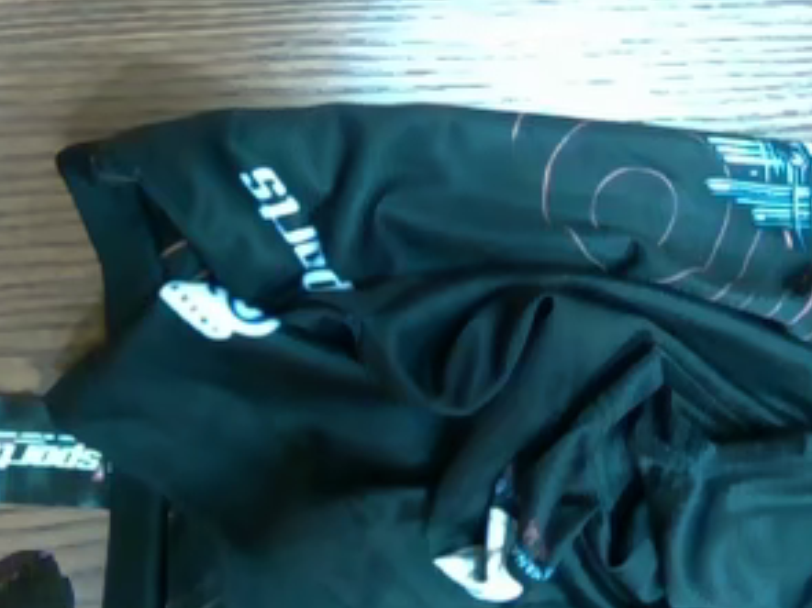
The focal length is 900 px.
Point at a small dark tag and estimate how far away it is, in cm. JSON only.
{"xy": [9, 463], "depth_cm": 23.7}
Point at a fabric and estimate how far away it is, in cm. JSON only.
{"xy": [774, 372], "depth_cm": 24.9}
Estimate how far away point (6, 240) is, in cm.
22.9
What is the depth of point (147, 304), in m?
0.22
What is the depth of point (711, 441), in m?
0.24
